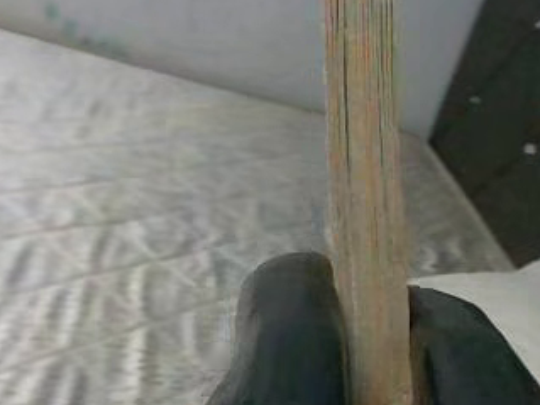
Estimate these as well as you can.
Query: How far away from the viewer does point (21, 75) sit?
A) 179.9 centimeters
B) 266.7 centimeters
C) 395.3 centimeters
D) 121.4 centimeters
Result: D
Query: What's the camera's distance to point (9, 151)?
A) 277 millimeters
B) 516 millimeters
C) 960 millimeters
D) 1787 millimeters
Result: C
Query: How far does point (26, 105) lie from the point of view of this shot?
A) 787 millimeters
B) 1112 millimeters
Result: B
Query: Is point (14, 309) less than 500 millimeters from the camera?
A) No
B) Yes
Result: A
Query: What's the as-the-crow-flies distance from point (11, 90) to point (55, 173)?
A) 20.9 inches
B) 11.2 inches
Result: B
